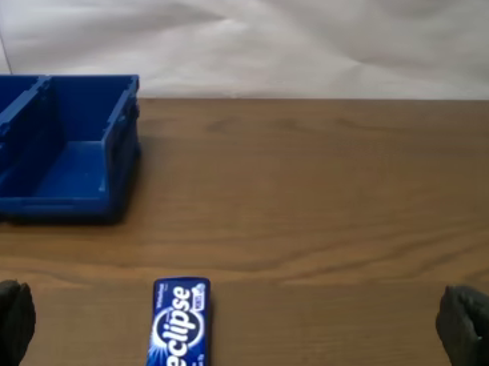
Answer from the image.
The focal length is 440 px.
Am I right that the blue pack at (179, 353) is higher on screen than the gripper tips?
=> No.
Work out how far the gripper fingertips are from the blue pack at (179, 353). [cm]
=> 18 cm.
